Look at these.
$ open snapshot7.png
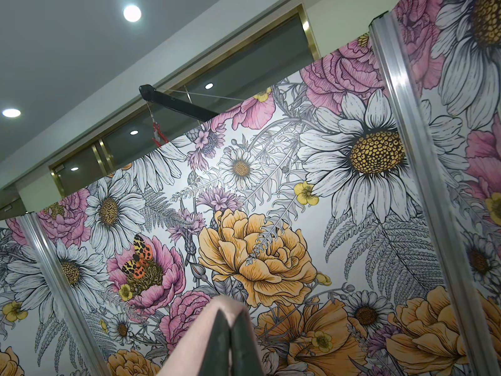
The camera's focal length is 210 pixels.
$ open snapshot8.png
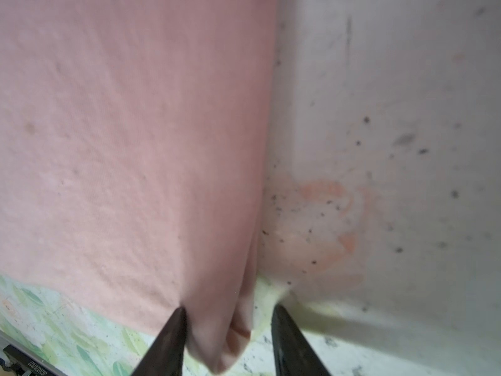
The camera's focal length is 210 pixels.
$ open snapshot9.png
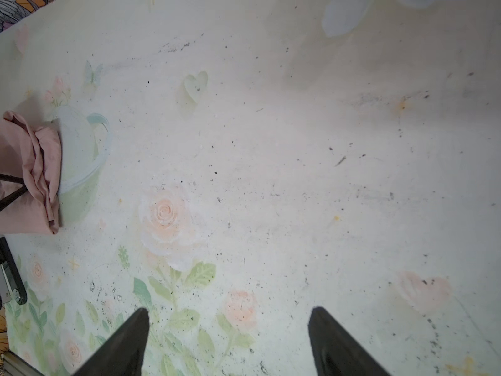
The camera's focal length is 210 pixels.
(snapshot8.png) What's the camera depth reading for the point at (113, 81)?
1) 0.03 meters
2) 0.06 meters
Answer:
2
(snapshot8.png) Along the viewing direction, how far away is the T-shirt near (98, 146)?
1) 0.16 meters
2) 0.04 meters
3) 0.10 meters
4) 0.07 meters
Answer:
4
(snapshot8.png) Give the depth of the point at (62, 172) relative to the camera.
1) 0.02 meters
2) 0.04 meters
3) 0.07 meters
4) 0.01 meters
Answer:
3
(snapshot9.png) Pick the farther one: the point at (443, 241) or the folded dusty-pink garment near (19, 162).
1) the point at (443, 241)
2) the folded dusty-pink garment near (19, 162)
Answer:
2
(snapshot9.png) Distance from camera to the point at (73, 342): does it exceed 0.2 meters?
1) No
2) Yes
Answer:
2
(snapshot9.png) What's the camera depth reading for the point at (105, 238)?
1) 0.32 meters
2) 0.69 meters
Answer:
1
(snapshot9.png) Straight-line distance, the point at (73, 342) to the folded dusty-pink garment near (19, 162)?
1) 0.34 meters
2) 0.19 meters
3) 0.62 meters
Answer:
1
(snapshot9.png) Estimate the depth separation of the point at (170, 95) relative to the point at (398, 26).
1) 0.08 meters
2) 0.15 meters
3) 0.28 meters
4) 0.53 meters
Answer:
1
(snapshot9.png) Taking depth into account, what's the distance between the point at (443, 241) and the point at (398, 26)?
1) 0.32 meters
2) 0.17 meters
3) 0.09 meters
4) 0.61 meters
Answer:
2
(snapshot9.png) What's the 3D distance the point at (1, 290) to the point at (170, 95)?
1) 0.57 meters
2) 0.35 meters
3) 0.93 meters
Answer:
1
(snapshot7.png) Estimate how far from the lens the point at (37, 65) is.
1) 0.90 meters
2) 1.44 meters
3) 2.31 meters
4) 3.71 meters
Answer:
2
